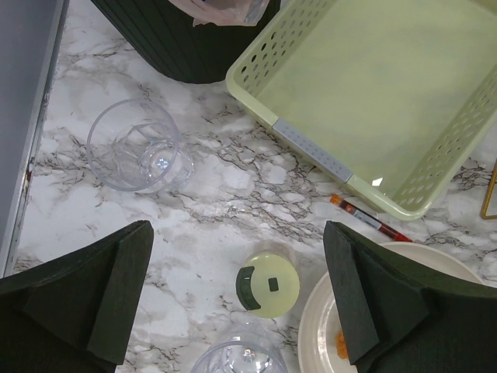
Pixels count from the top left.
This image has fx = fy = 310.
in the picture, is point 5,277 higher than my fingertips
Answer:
No
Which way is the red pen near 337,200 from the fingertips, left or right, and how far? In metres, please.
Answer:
Right 0.100 metres
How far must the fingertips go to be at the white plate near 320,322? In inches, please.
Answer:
8.4 inches
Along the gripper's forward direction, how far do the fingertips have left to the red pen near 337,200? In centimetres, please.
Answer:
12.1 centimetres
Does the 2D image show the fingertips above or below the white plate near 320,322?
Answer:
Above
